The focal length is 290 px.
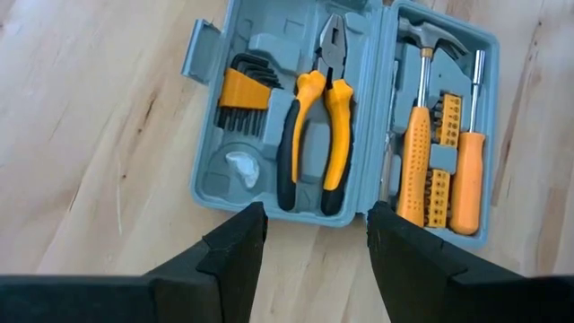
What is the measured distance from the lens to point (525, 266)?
29.2 cm

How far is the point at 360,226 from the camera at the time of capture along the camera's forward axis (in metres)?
0.25

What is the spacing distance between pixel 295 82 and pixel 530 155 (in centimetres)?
27.0

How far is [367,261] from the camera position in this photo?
0.25 meters

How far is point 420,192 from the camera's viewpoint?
0.790 ft

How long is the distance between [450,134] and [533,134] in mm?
129

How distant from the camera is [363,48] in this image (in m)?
0.25

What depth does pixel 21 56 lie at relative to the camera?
7.76 inches

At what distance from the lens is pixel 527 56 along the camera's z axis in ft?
1.05

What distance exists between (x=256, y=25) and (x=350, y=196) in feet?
0.50

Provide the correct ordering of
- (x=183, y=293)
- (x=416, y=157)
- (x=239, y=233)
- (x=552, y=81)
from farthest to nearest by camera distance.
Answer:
(x=552, y=81)
(x=416, y=157)
(x=239, y=233)
(x=183, y=293)

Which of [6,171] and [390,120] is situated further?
[390,120]

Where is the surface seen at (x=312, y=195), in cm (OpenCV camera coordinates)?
(1.8, 2.4, 22.8)

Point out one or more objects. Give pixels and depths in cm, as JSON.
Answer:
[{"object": "case", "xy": [369, 117], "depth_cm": 23.5}, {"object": "hammer", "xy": [420, 135], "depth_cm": 24.5}, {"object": "screwdriver", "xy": [468, 152], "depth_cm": 25.8}]

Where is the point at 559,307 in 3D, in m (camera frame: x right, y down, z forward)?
(0.035, 0.018, 0.037)

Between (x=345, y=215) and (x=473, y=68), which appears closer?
(x=345, y=215)

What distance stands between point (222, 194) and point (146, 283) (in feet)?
0.59

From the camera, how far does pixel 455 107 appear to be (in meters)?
0.27
